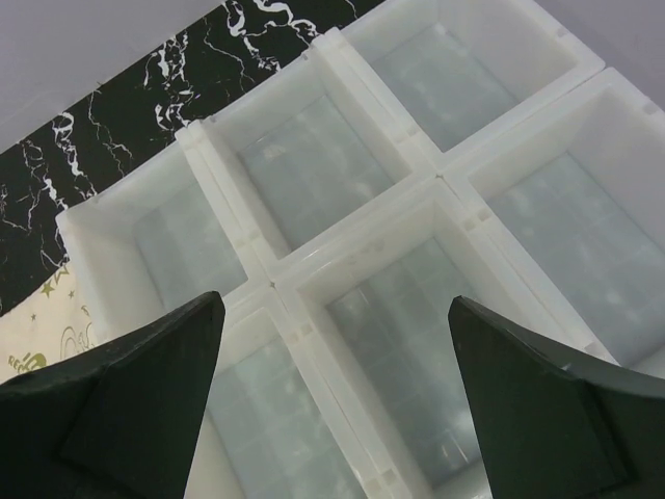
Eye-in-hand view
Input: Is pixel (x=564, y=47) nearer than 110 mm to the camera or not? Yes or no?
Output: no
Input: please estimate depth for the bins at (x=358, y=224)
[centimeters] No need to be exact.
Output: It's roughly 25 cm from the lens.
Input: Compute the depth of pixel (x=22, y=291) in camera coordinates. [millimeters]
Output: It's 388 mm away.
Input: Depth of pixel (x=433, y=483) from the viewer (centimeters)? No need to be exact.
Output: Pixel (x=433, y=483) sits about 27 cm away.
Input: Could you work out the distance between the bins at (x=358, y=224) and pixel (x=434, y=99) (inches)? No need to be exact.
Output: Straight line: 6 in.
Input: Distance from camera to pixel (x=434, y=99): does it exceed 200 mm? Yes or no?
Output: yes
